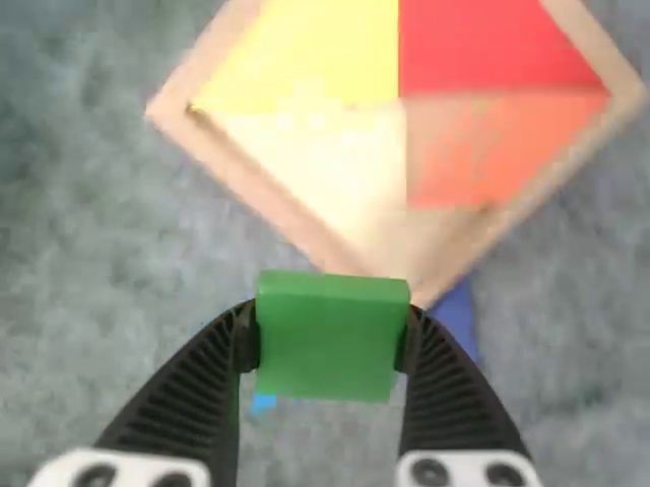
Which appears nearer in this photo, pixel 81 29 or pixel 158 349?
pixel 81 29

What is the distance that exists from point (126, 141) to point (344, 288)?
0.102 m

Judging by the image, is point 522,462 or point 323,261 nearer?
point 522,462

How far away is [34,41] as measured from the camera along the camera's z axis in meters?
0.155

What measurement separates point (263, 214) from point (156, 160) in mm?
43

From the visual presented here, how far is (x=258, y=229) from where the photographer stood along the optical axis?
178 millimetres

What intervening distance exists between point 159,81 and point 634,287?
200 mm

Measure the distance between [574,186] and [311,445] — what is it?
6.17 inches

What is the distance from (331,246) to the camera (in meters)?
0.174

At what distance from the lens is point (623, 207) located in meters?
0.177

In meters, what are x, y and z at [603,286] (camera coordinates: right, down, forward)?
(0.115, 0.020, 0.188)

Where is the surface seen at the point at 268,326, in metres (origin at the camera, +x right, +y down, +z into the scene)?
(-0.013, 0.022, 0.118)

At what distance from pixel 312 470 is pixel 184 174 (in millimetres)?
148

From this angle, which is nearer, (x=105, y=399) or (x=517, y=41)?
(x=517, y=41)

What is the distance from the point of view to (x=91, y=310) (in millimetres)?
188

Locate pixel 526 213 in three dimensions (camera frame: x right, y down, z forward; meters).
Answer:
(0.078, -0.009, 0.174)

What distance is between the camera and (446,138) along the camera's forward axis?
16.0 cm

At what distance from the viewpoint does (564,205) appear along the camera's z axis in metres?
0.176

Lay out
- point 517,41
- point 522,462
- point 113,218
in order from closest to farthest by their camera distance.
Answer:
point 522,462
point 517,41
point 113,218

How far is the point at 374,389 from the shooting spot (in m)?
0.128

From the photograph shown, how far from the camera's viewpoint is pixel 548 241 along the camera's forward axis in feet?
0.593

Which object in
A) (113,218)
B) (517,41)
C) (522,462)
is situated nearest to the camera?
(522,462)

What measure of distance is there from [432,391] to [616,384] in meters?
0.158
